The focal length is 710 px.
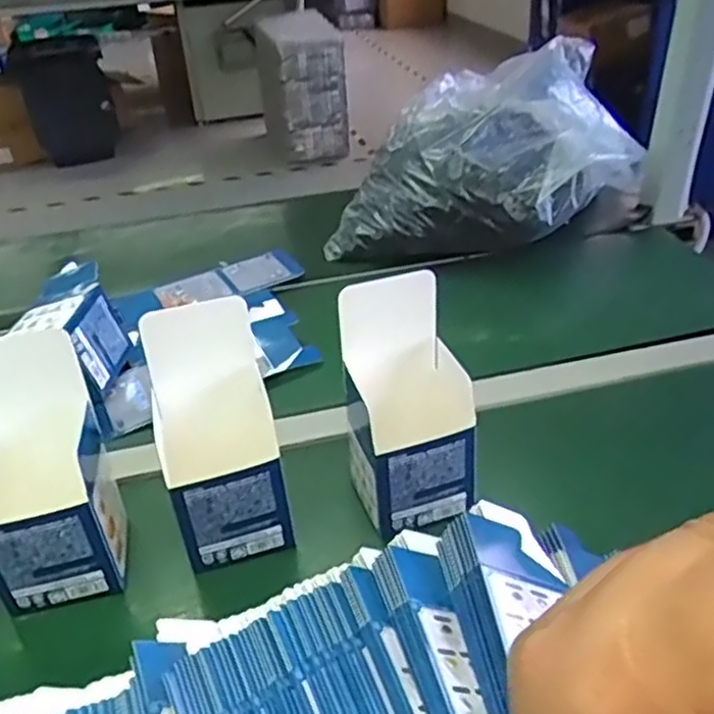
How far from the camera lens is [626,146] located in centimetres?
95.2

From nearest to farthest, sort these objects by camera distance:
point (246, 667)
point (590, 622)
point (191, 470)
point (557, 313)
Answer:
point (590, 622) < point (246, 667) < point (191, 470) < point (557, 313)

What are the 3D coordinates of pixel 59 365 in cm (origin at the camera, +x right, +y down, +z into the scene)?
(-21.6, 0.6, 51.5)

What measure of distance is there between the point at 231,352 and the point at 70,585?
20.6 centimetres

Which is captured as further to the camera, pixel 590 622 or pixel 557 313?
pixel 557 313

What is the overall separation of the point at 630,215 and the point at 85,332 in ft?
2.36

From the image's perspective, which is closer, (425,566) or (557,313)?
(425,566)

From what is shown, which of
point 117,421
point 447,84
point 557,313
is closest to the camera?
point 117,421

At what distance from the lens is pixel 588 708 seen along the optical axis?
14.5 centimetres

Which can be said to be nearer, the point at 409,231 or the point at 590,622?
the point at 590,622

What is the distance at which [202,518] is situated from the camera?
0.51 meters

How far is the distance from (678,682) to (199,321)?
0.42 m

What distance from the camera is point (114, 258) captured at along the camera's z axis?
1020 mm

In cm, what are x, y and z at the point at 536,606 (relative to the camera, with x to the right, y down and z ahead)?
(9.7, 13.6, 38.6)

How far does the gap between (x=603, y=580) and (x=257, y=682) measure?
23.6 centimetres

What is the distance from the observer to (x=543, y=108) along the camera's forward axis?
90.7 cm

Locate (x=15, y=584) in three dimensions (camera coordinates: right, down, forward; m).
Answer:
(-0.240, 0.161, 0.499)

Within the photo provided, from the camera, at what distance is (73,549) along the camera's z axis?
49.5 cm

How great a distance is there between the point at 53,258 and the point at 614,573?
1.02 metres

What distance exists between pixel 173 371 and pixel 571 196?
0.56 m

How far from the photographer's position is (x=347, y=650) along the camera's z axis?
364mm

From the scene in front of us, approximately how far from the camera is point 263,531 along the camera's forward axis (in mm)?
539

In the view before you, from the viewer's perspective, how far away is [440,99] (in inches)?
37.89
